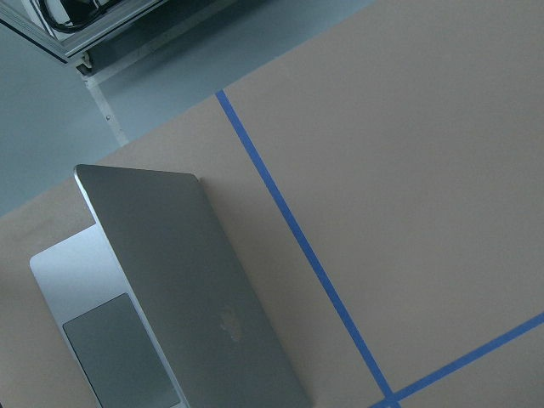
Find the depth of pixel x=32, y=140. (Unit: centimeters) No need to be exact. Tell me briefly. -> Pixel x=32, y=140 sits 136 centimeters from the camera.
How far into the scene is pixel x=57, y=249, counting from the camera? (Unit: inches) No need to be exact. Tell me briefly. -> The camera sees pixel x=57, y=249 at a depth of 18 inches.
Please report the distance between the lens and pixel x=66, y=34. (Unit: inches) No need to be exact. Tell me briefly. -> From the viewpoint of this photo, pixel x=66, y=34 is 48 inches away.
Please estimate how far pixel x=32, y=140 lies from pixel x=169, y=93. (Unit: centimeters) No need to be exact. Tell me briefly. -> The real-world distance between pixel x=32, y=140 and pixel x=169, y=93 is approximately 51 centimeters.
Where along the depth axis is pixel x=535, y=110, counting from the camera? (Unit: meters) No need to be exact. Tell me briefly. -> From where the picture was taken, pixel x=535, y=110 is about 0.44 meters away.
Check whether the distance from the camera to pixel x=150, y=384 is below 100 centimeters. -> Yes
